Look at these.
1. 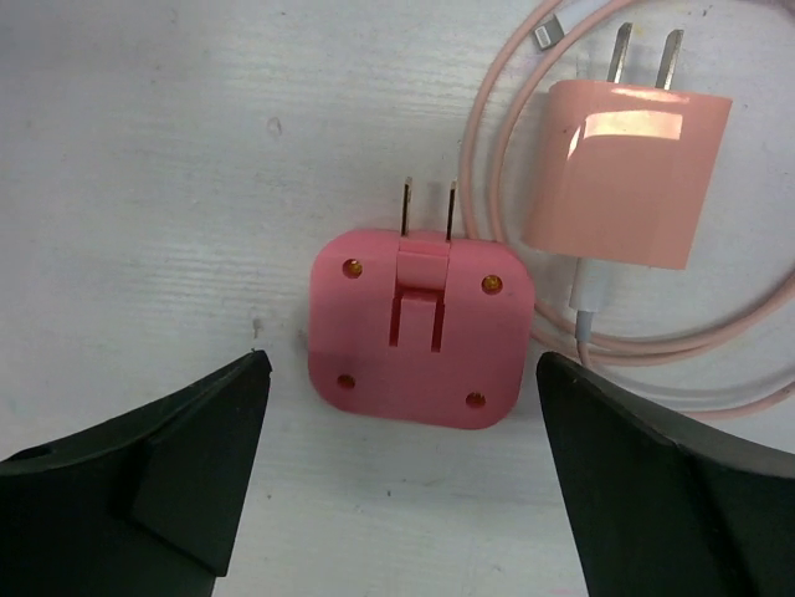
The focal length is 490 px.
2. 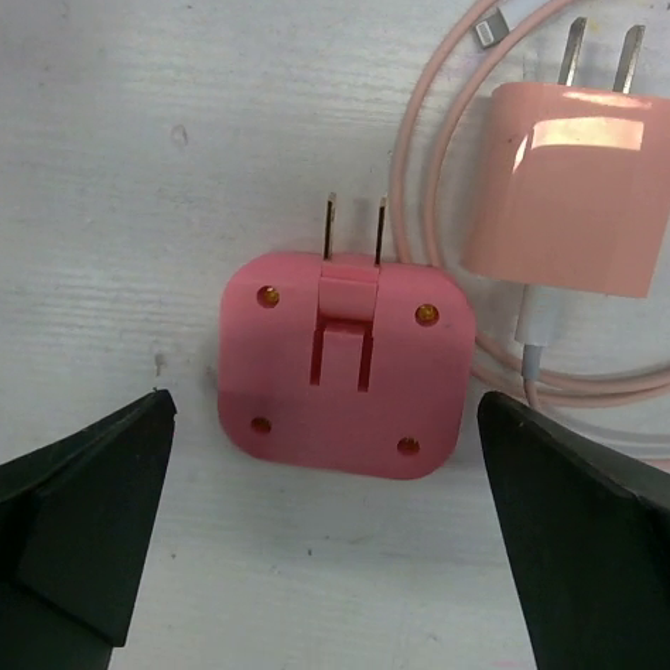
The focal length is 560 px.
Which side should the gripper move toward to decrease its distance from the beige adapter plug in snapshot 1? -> right
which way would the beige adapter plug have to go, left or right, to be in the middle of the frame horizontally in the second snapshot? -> left
